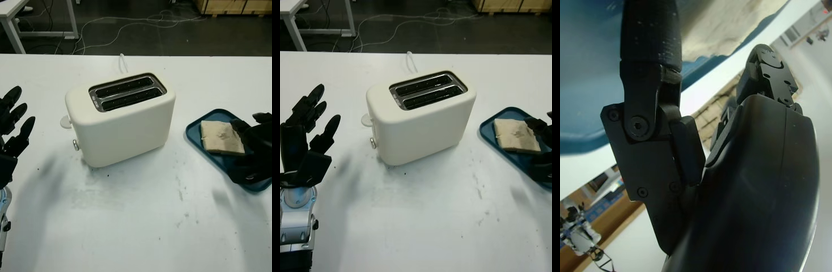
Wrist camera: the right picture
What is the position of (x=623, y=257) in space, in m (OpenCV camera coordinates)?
(-1.224, 2.043, 2.872)

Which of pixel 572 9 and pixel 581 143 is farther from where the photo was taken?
pixel 581 143

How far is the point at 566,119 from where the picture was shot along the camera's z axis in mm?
126

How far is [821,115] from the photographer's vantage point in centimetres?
326.2

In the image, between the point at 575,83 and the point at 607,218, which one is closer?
the point at 575,83

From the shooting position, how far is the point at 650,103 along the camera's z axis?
74mm

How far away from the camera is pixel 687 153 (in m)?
0.080

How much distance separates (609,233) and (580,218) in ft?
3.689

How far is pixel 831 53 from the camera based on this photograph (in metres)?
3.208

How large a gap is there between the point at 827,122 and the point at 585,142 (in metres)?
4.083

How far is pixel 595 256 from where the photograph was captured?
6.817 feet

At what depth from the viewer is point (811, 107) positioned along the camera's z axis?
129.75 inches

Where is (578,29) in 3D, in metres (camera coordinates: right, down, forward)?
(-0.052, -0.047, 0.074)

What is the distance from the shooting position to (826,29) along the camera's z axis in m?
3.028

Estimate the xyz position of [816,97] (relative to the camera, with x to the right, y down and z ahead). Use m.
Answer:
(2.302, -0.731, 3.210)

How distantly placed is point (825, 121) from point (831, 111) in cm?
21.4

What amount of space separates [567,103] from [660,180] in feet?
0.283

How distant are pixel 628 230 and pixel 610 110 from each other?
365.0 cm

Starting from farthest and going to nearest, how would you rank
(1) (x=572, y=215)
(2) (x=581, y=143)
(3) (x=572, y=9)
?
(1) (x=572, y=215) → (2) (x=581, y=143) → (3) (x=572, y=9)

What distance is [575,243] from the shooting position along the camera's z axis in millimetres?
1956

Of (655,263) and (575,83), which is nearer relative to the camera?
(575,83)

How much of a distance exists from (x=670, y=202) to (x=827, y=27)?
14.114 ft

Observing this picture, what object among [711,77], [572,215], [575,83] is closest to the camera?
[575,83]
